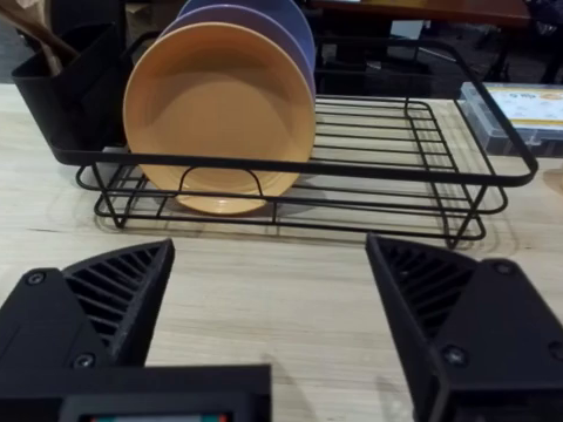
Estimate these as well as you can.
Is the rack at x=399, y=148 in front of point x=273, y=155, as seen from the camera?
No.
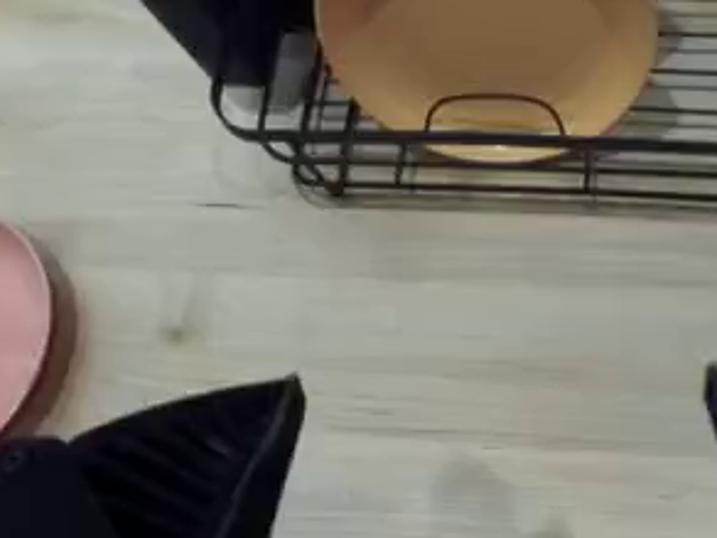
Is point x=209, y=332 in front of point x=649, y=492, as seen from the camera?
No.
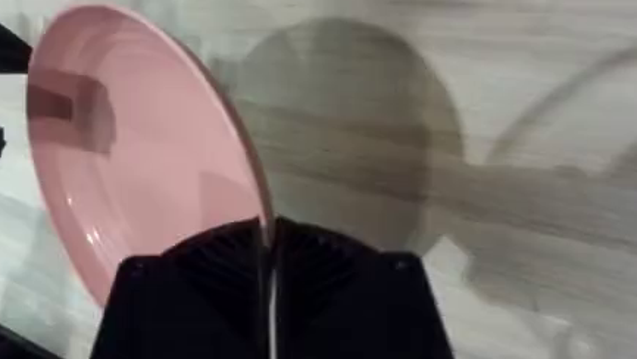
Is point x=477, y=152 in front of point x=2, y=13, as seen from the camera?
Yes.
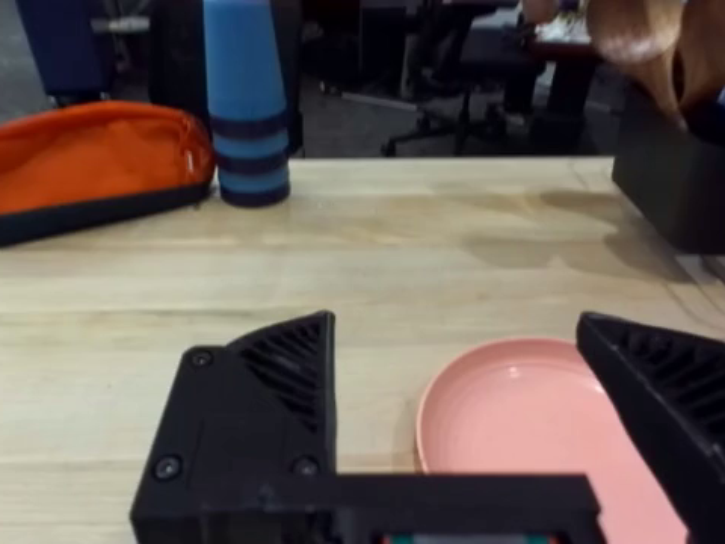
Is the plate at x=521, y=431 in front of point x=561, y=310, as seen from the camera?
Yes.
